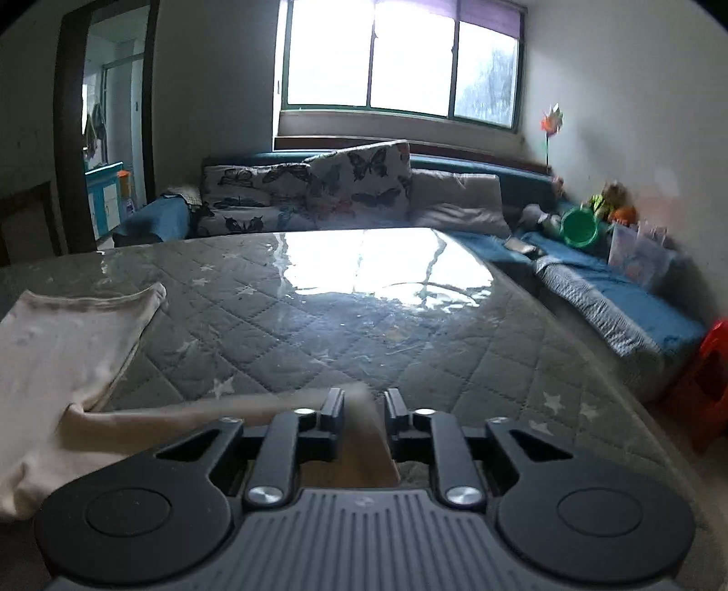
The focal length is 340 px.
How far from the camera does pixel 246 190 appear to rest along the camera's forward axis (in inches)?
63.74

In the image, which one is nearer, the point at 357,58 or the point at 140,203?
the point at 357,58

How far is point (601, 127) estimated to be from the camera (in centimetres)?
156.2

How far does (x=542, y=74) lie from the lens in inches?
78.35

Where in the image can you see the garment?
(59, 345)

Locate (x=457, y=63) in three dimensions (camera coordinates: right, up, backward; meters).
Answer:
(0.791, 2.122, -2.201)

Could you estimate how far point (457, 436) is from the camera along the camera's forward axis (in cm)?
8.2

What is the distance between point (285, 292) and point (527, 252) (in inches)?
59.36

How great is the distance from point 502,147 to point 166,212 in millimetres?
2606

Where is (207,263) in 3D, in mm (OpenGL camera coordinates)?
(-224, 73, -445)

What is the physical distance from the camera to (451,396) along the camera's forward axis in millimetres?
251

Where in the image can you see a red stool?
(705, 377)

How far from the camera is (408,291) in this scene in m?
0.397

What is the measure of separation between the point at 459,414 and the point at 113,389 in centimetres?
28.1

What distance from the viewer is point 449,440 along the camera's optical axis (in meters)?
0.081

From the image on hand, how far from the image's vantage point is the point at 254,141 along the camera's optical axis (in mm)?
1743

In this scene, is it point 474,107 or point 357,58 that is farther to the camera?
point 474,107

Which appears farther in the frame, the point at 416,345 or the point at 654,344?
the point at 654,344

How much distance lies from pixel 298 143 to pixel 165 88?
3.185 feet
